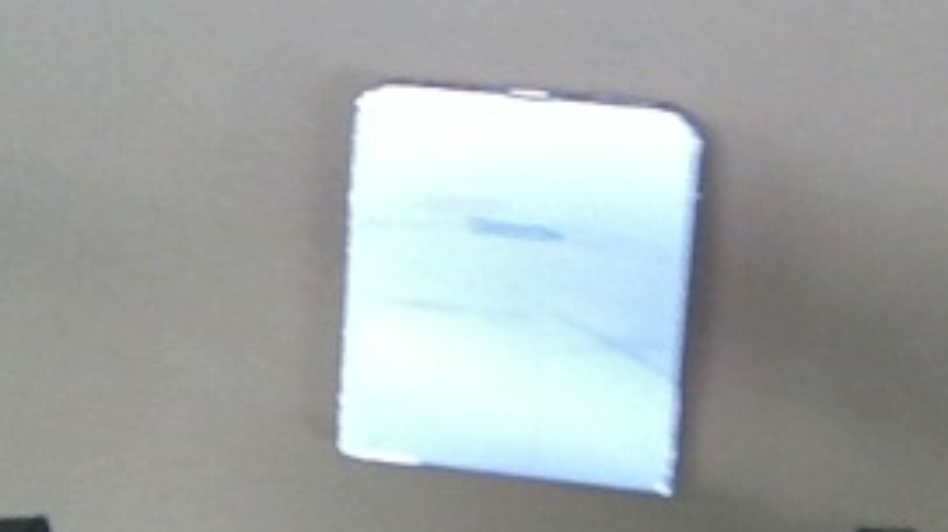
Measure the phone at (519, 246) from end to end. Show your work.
Real size ≈ 8.3 cm
Endpoints: (500, 474), (532, 94)
Apparent size = √((532 - 500)² + (474 - 94)²) = 381 px
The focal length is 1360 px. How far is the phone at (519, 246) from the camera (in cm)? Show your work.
Depth = focal length · real size / apparent size = 1360 · 8.3 / 381 = 29.6 cm
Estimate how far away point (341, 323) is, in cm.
31.2
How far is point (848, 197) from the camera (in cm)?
29.9
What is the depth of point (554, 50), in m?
0.30
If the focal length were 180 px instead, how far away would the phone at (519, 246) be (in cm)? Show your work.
Depth = focal length · real size / apparent size = 180 · 8.3 / 381 = 3.9 cm
